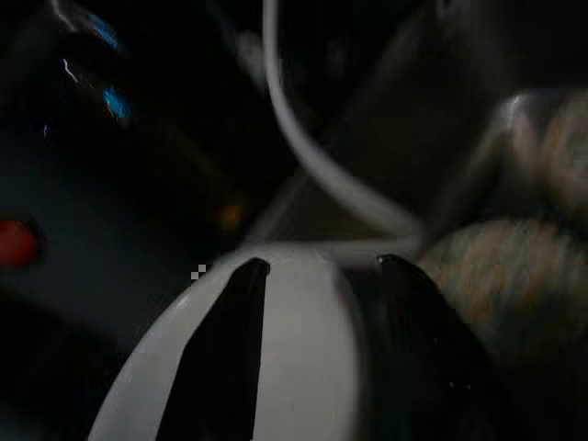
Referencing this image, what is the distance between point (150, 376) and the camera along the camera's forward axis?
0.224 metres

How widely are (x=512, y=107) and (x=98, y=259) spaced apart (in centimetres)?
53.4

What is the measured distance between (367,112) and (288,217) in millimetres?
160

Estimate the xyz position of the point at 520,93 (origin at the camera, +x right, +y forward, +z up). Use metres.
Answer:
(0.308, 0.508, 0.168)

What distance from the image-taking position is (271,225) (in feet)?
1.271

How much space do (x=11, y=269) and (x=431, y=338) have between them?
31.1cm

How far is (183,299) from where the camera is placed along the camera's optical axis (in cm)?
25.8

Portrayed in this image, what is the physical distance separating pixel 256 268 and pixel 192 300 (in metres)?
0.171

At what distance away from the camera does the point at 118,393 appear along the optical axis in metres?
0.225

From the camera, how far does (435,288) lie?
0.286 ft

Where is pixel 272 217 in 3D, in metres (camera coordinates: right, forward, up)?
(-0.026, 0.391, -0.002)

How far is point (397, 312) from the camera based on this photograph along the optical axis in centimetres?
8.2

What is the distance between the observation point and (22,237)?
0.875 ft

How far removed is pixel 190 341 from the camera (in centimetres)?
7.5

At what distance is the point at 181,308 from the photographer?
251 mm

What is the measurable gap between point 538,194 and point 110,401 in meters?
0.460

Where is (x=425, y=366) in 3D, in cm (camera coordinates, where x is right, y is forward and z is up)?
(2.4, 6.9, -2.9)
